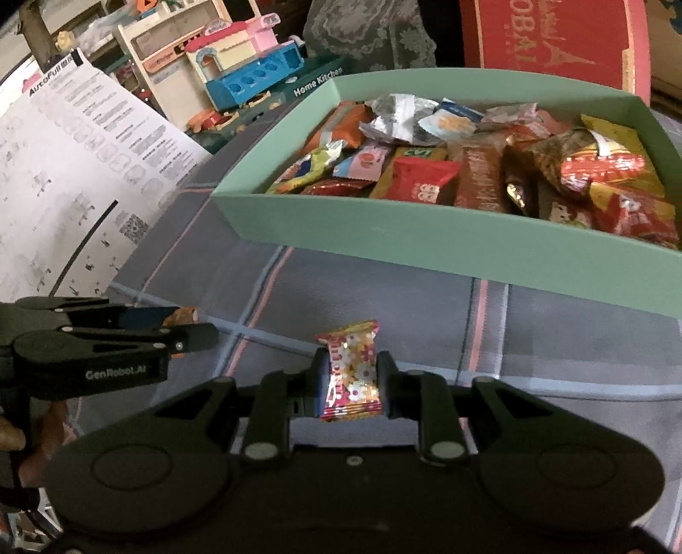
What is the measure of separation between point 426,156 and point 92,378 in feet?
0.94

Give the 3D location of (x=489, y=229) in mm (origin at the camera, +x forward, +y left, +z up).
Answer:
(156, -72, 28)

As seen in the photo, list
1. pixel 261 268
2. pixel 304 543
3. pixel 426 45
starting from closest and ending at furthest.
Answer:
1. pixel 304 543
2. pixel 261 268
3. pixel 426 45

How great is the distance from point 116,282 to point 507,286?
42.1cm

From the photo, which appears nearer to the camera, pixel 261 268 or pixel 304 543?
pixel 304 543

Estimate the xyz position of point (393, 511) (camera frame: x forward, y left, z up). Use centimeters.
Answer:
(4.1, -0.6, -3.7)

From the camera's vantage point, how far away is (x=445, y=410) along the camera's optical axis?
71 mm

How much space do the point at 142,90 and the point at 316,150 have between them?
0.70 metres

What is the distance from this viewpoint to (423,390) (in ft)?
0.28

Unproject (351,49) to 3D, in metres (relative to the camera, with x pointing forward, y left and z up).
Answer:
(0.804, 0.005, 0.731)

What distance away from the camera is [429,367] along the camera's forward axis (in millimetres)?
171

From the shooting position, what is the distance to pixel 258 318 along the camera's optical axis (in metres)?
0.23

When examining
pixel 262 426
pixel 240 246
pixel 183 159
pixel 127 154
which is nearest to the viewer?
pixel 262 426

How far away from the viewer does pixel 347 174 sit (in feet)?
0.87

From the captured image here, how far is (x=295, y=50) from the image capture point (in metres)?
0.75

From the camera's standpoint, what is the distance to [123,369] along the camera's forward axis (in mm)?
118

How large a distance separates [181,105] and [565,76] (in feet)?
3.04

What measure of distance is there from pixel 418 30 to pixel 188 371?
0.89 m

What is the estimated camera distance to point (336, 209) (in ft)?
0.64

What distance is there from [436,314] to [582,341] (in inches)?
3.70

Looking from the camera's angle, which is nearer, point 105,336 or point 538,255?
point 105,336

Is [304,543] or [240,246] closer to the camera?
[304,543]

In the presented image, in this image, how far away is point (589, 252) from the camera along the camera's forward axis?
0.13m
